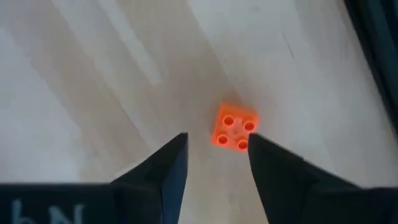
Input: What's the single orange block at (235, 128)'s width (millimetres)? Write numbers in words.
Output: thirty millimetres
Input: How far into the scene is the single orange block at (235, 128), counting from the camera (millimetres)? Write numbers in words.
Output: one hundred sixty-four millimetres
